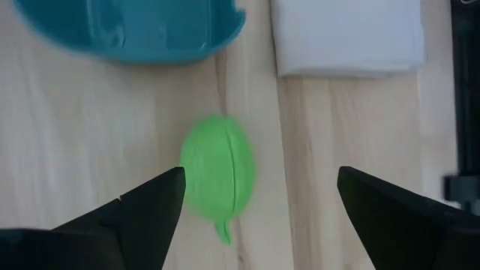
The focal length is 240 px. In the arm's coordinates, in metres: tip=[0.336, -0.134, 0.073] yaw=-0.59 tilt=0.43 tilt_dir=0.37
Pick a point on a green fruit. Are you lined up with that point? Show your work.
Green fruit: pixel (216, 174)
Where the gripper would land: (243, 169)
Gap right in the picture: about -0.017 m
Gap up in the picture: about -0.002 m
Picture right, in the arm's axes = (cos(yaw), sin(yaw)) = (cos(-0.59), sin(-0.59)) = (0.831, -0.556)
Picture up, in the arm's axes = (-sin(yaw), cos(yaw)) = (0.556, 0.831)
Move = gap right * picture right + gap up * picture up = -0.017 * (0.831, -0.556) + (-0.002) * (0.556, 0.831) = (-0.015, 0.008) m
New position = tip + move = (0.336, -0.134) + (-0.015, 0.008) = (0.321, -0.126) m
Length of the move = sqrt((-0.015)^2 + 0.008^2) = 0.017 m
Lined up (within 0.02 m)? 0.017 < 0.02, so yes
